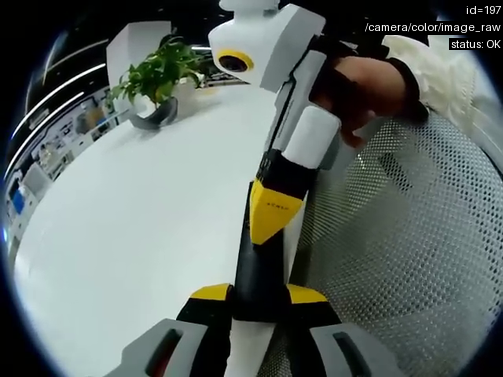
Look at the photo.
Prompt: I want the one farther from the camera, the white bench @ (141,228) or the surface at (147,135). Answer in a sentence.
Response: The surface at (147,135) is more distant.

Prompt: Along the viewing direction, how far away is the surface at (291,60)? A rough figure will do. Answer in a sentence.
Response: That's 0.07 m.

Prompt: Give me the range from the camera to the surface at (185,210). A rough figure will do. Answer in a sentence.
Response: I'd say 0.18 m.

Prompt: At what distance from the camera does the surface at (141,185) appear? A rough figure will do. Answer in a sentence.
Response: The depth is 0.22 m.

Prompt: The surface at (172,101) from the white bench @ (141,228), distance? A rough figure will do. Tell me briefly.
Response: About 0.47 m.

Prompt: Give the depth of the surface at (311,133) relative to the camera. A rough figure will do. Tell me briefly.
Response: Maybe 0.07 m.

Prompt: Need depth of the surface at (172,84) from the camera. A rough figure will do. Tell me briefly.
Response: Close to 0.39 m.

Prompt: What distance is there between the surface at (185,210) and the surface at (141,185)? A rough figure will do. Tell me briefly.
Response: About 0.12 m.

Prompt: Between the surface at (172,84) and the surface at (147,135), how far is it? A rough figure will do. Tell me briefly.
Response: About 0.19 m apart.

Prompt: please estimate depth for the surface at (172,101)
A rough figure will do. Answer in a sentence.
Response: The depth is 0.42 m.

